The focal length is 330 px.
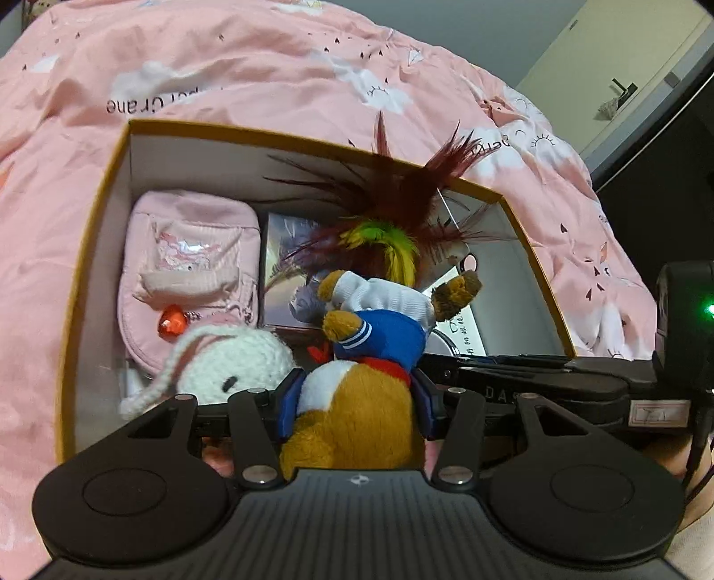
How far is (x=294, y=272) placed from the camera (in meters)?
0.204

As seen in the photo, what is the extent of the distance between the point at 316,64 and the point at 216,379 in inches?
19.74

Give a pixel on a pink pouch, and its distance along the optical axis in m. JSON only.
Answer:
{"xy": [187, 272], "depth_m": 0.167}

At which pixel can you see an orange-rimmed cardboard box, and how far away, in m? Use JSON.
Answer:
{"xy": [111, 169], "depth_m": 0.123}

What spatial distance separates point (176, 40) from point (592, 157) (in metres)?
2.224

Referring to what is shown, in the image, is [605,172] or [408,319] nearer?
[408,319]

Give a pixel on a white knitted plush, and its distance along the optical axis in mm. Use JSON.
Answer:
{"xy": [227, 362], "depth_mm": 133}

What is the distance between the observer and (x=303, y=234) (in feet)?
0.723

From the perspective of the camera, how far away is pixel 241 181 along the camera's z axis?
0.197m

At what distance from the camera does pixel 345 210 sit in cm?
22.8

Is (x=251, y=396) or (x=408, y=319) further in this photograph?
(x=408, y=319)

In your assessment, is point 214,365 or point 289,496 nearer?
point 289,496

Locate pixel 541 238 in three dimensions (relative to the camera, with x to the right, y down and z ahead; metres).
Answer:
(0.261, -0.085, 0.420)

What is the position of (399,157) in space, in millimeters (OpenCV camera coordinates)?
(51, -181, 400)

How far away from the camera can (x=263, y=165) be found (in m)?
0.192

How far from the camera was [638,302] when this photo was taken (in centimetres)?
39.7

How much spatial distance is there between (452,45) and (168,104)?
2147 millimetres

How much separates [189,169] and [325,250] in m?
0.102

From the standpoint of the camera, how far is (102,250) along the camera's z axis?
0.125 m

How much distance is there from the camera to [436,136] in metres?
0.521
